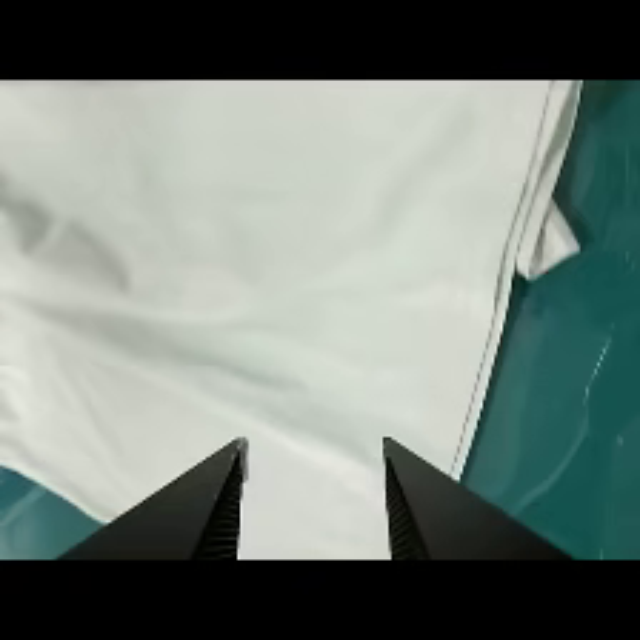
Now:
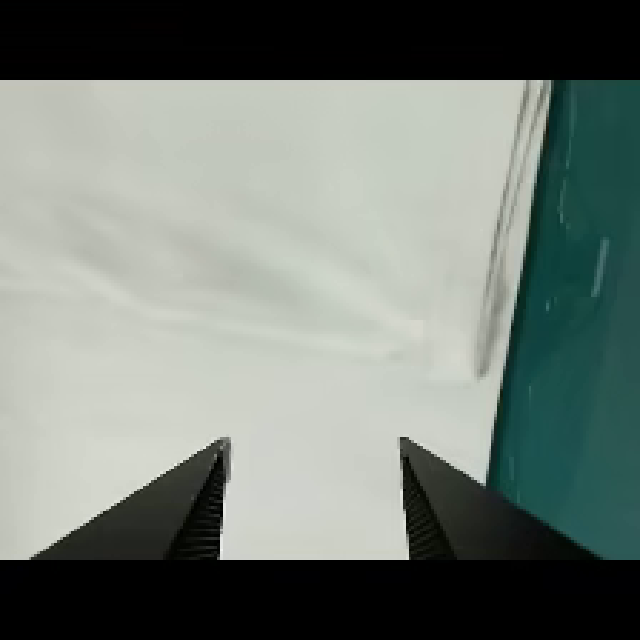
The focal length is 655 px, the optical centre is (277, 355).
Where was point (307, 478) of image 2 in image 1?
hidden
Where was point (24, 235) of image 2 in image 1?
[183, 265]
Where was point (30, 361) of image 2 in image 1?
[174, 369]
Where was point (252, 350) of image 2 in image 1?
[366, 369]
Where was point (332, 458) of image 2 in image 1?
hidden
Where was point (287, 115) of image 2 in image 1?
[412, 176]
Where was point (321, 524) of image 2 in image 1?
hidden
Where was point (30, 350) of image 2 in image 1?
[175, 360]
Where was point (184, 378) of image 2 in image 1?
[304, 391]
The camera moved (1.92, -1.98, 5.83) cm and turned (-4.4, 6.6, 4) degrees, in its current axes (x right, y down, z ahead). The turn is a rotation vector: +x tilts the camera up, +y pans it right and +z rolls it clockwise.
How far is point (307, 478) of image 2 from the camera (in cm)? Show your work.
Same point in image 1: hidden, so can't triangulate
Depth by eye ≈ 33.9 cm
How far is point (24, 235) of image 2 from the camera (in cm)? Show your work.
Same point in image 1: (183, 265)
Lens distortion: small
With the camera's turn undone = (183, 265) rotated by (4.4, -6.6, -4) degrees = (94, 220)
Disparity in x = 94 - 24 = 70 px
Pixels from centre = 94 - 277 = -183 px
Depth = (focal length * move right - pixels from centre * move ahead) / disparity = (655 * 1.92 - (-183) * 5.83) / 70 = (1257.6 - (-1066.89)) / 70 = 2324.49 / 70 = 33.2 cm
